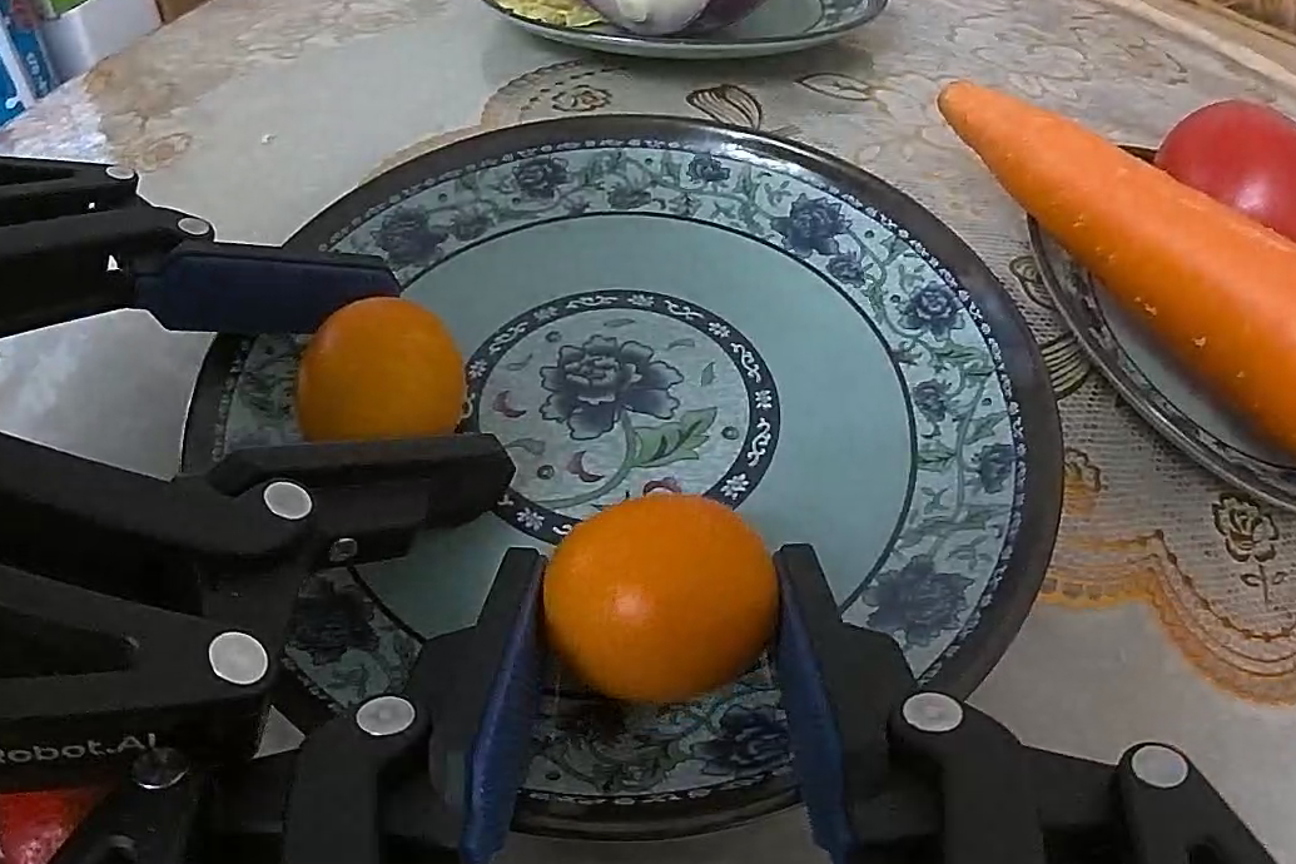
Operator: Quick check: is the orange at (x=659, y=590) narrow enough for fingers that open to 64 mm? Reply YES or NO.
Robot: YES
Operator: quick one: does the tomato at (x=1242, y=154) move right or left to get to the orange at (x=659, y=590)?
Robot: left
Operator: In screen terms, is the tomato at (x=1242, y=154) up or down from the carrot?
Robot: up
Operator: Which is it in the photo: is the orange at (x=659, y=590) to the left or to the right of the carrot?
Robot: left
